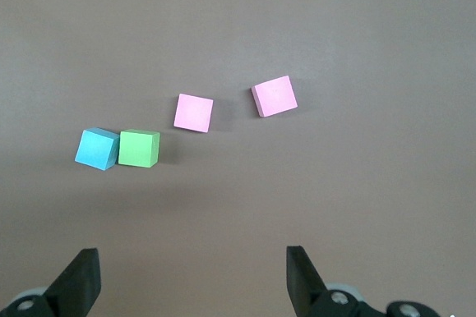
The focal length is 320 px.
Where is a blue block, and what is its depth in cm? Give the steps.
Position in the image: (99, 147)
Edges: (80, 143), (117, 154)
Apparent size = √((117 − 80)² + (154 − 143)²) = 39 px
Real size ≈ 6.8 cm
Distance from the camera = focal length × real size ÷ apparent size = 320 × 6.8 ÷ 39 = 55.8 cm
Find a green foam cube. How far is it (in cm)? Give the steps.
Position in the image: (139, 144)
Edges: (137, 166), (140, 130)
Apparent size = √((140 − 137)² + (166 − 130)²) = 36 px
Real size ≈ 6.5 cm
Distance from the camera = focal length × real size ÷ apparent size = 320 × 6.5 ÷ 36 = 57.8 cm
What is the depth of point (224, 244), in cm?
65.1
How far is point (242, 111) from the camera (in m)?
0.627
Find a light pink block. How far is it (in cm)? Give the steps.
Position in the image: (274, 95)
Edges: (256, 102), (292, 91)
Apparent size = √((292 − 256)² + (102 − 91)²) = 38 px
Real size ≈ 6.7 cm
Distance from the camera = focal length × real size ÷ apparent size = 320 × 6.7 ÷ 38 = 56.4 cm
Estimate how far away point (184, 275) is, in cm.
65.9
